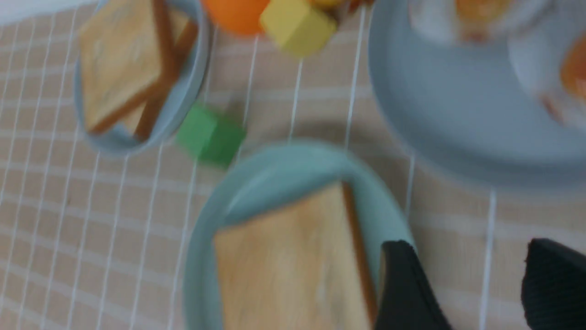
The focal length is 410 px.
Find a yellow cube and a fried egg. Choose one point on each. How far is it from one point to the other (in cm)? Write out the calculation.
Yellow cube: pixel (300, 28), depth: about 29.5 cm
Fried egg: pixel (454, 22), depth: about 26.3 cm
Gap across the image: about 9.8 cm
Depth gap = 29.5 - 26.3 = 3.2 cm
Distance = sqrt(gap across the image^2 + depth gap^2) = sqrt(9.8^2 + 3.2^2) = 10.3 cm
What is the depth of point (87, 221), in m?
0.44
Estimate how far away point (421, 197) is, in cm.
26.5
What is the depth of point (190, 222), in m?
0.37
